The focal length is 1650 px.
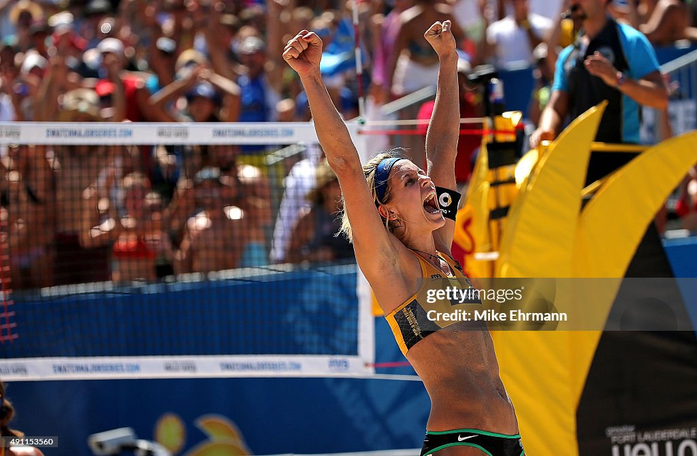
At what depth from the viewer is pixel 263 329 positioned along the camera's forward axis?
40.2 feet

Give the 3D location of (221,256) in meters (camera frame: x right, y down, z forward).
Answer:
(-1.02, 0.23, 13.25)

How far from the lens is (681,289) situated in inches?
383

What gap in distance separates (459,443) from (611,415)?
323 centimetres

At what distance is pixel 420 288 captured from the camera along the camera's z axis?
6.60 meters

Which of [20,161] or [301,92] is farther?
[301,92]

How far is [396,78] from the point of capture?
16187 millimetres

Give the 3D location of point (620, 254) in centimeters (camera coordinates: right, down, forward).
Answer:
(158, 15, 955)

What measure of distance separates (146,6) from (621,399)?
11.5 metres

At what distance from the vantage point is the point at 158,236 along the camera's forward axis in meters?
13.5

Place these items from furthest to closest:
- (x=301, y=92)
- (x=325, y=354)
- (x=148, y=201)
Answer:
(x=301, y=92)
(x=148, y=201)
(x=325, y=354)

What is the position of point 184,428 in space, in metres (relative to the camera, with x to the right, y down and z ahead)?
(-1.20, 1.46, 12.00)

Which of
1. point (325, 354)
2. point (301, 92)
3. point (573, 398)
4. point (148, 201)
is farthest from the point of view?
point (301, 92)

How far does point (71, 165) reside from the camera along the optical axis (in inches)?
531

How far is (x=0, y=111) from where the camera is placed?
16016mm

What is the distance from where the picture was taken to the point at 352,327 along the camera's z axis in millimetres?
11773

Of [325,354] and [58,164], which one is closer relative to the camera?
[325,354]

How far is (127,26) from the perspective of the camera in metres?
18.6

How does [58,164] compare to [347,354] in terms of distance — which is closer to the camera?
[347,354]

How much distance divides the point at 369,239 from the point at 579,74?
14.4ft

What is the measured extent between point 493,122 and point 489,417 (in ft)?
12.9

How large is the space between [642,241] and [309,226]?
4.72 m

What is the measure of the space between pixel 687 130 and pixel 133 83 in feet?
16.4
